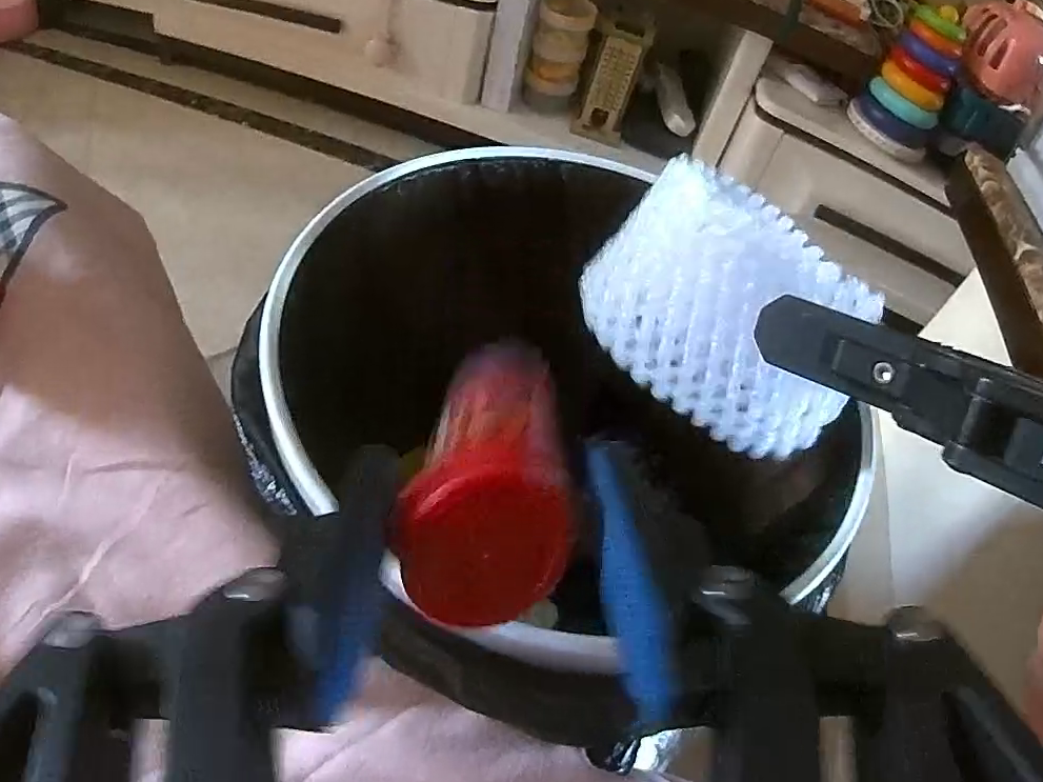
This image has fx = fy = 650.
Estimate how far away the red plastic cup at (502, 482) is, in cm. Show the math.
True size: about 2.9 cm
Edges: (397, 504), (567, 470)
Size in pixels = sqrt((567 - 397)^2 + (504 - 470)^2) = 173 px
Depth = focal length * true size / size in pixels = 650 * 2.9 / 173 = 10.9 cm
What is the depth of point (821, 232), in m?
0.934
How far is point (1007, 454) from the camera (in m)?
0.086
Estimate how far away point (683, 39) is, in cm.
108.0
